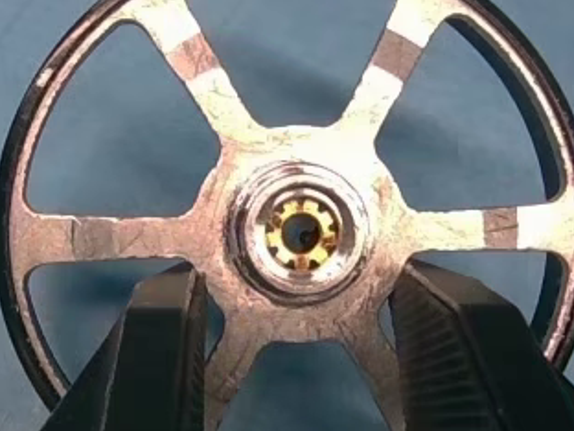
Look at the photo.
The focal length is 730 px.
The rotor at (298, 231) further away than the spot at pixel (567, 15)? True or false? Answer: false
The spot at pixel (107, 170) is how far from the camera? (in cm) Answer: 15.3 centimeters
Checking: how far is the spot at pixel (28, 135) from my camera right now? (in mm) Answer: 94 millimeters
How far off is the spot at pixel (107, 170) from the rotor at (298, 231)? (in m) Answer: 0.069 meters
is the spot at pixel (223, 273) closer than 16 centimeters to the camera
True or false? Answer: true
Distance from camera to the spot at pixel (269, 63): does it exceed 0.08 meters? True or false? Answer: true
